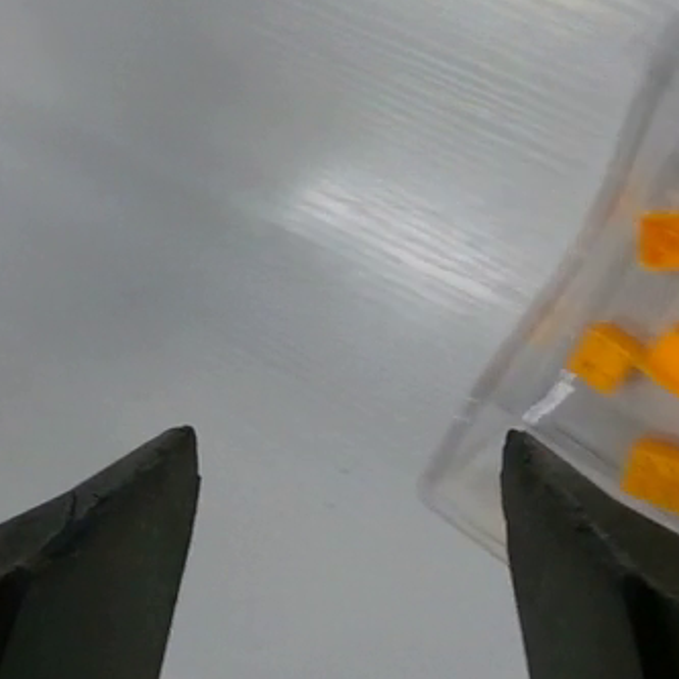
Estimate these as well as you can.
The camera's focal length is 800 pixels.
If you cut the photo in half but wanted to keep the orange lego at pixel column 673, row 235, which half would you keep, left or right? Right
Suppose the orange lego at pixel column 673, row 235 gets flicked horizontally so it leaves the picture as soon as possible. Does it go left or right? Right
